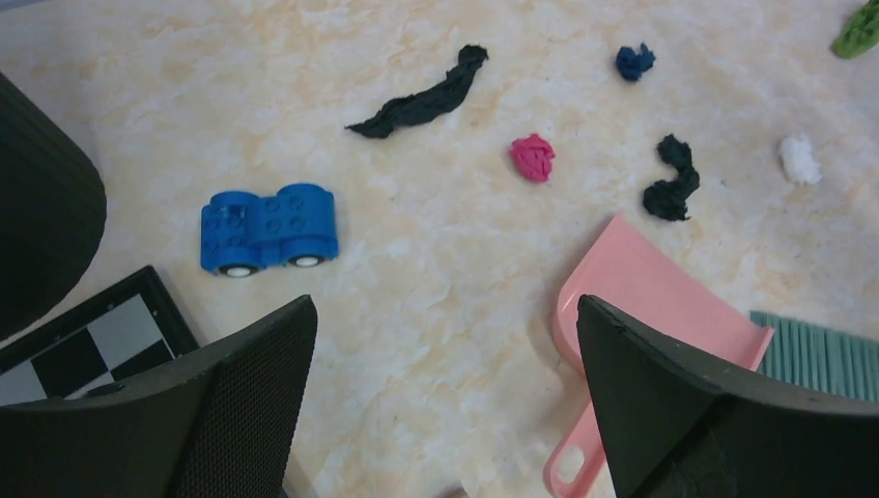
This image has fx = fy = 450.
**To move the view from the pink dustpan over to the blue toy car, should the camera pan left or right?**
left

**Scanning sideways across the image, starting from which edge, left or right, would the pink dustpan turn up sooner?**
right

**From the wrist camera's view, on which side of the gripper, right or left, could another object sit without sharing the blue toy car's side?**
right

